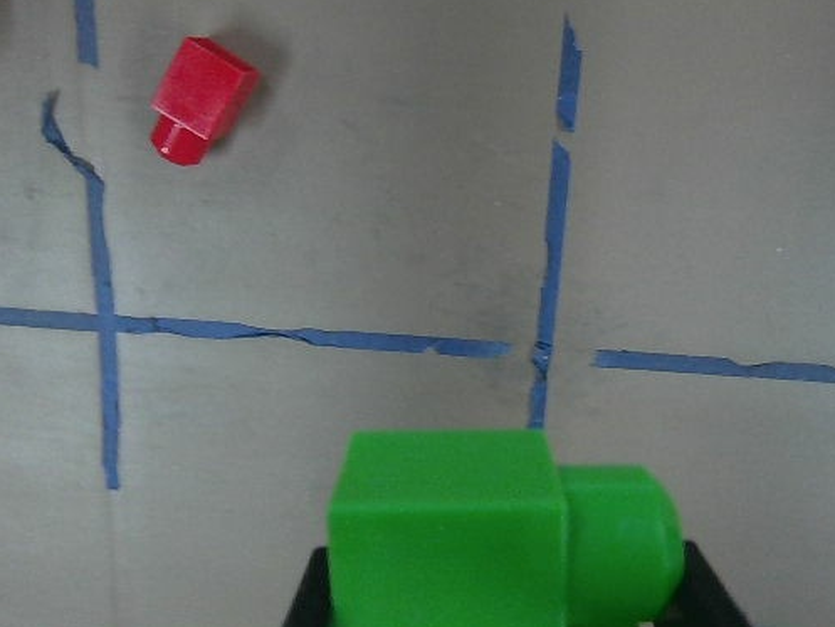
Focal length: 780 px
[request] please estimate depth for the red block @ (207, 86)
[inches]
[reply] Approx. 14.1 inches
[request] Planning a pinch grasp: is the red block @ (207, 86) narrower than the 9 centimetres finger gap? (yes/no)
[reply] Yes
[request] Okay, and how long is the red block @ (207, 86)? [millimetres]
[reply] Approx. 59 millimetres
